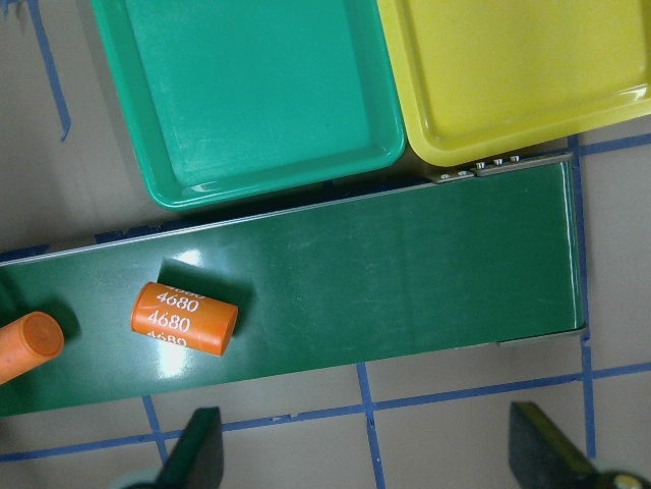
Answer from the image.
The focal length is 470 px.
The distance between the camera and the point at <178, 184> comes out to 469 mm.
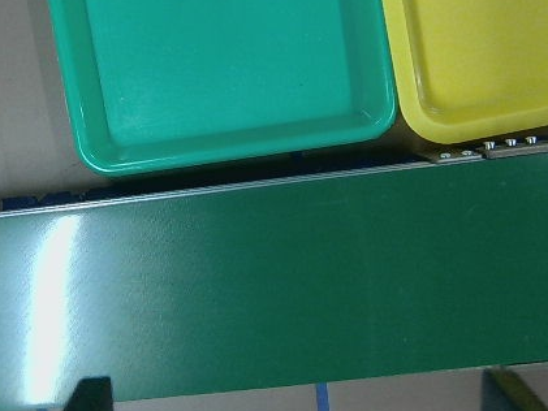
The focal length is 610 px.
The distance between the camera and the point at <540, 90> comes out to 476 mm.
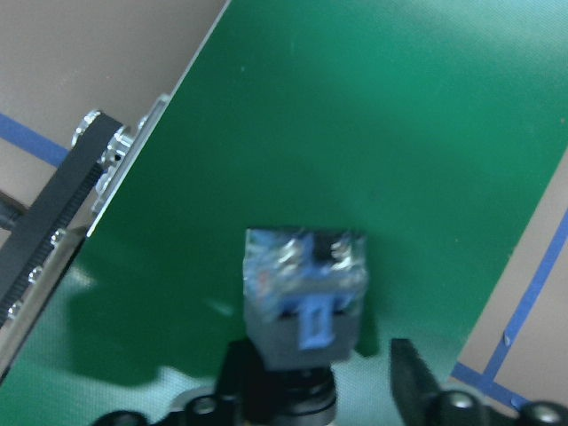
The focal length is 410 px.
The distance between the camera and the point at <445, 296> comes out to 168 mm.
